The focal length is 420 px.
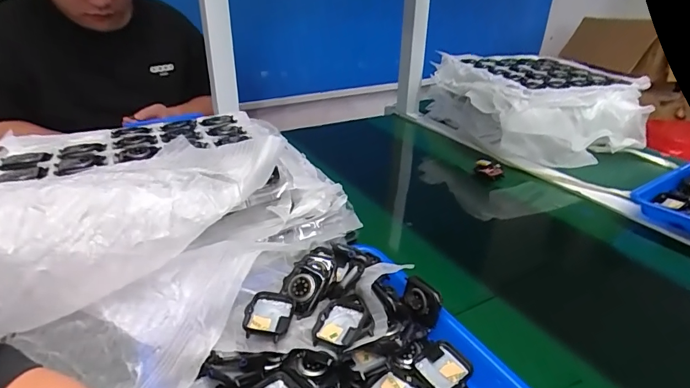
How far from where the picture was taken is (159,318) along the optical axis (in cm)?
34.1

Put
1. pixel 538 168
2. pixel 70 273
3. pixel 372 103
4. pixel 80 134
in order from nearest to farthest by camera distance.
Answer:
pixel 70 273 < pixel 80 134 < pixel 538 168 < pixel 372 103

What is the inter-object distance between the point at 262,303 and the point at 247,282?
4.4 cm

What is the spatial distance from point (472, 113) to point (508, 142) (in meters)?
0.12

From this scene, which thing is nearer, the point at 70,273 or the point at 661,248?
the point at 70,273

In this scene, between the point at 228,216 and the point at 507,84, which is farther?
the point at 507,84

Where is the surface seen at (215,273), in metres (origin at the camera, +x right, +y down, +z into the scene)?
(-0.114, 0.069, 0.365)

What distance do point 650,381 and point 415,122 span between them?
105.7 cm

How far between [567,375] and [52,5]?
1.17 meters

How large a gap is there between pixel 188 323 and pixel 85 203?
0.12 metres

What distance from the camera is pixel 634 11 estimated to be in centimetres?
173.9

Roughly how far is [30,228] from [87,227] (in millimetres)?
36

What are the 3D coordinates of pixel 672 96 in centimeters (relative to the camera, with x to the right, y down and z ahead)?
(118.8, -35.3, 151.1)

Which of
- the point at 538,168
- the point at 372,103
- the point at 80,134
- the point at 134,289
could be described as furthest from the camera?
the point at 372,103

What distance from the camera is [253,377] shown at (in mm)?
322

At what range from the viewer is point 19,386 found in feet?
0.79

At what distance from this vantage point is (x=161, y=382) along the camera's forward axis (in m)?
0.31

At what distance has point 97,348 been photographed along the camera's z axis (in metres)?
0.32

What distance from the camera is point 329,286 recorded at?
381 mm

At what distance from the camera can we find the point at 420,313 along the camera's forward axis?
14.88 inches

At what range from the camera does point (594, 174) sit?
0.76m

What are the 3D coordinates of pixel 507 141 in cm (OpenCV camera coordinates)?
(28.2, -9.1, 72.2)

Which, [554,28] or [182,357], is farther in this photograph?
[554,28]
